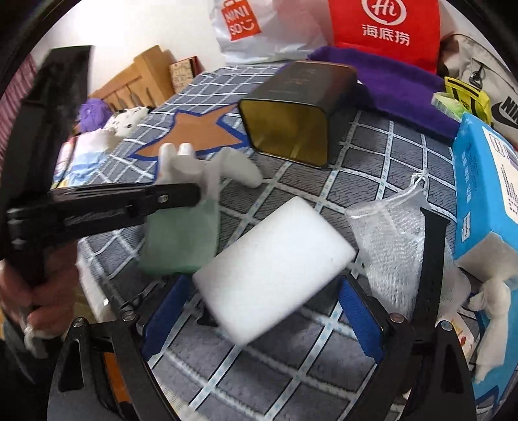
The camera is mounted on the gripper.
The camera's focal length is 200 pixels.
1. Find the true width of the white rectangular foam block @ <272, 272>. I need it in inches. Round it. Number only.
2
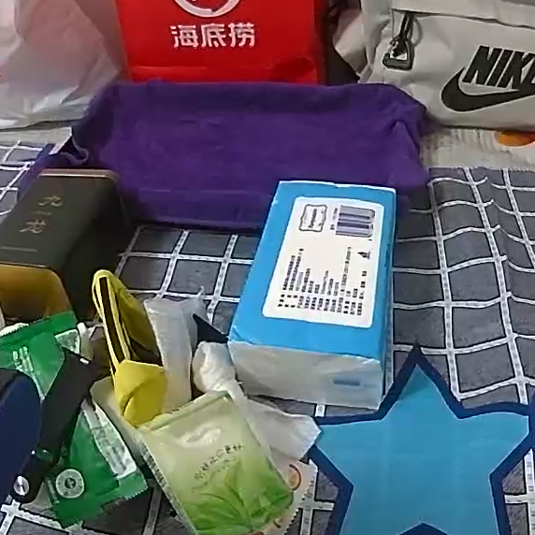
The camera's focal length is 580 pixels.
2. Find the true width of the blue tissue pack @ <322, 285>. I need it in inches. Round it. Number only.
4
